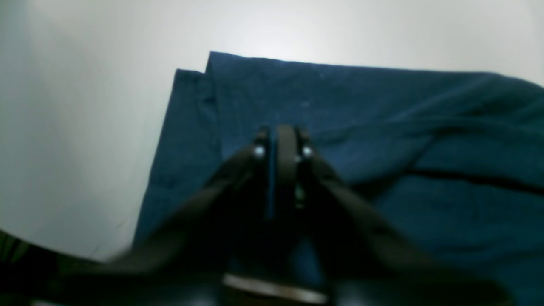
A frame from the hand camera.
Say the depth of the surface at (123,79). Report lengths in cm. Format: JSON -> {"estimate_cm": 19.2}
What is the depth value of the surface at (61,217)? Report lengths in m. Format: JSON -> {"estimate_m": 0.169}
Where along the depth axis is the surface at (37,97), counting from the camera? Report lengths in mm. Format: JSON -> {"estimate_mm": 189}
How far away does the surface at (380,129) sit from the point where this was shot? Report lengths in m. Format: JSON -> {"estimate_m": 0.171}
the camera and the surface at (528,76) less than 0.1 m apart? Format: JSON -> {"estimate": false}
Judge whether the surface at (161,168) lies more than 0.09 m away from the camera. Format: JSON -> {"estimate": true}
